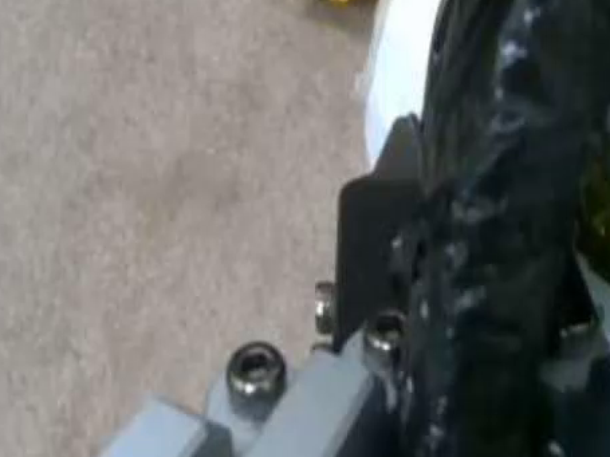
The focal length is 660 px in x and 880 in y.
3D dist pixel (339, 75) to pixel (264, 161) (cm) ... 6.7
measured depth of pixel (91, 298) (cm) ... 43.4
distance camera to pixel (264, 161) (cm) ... 43.7
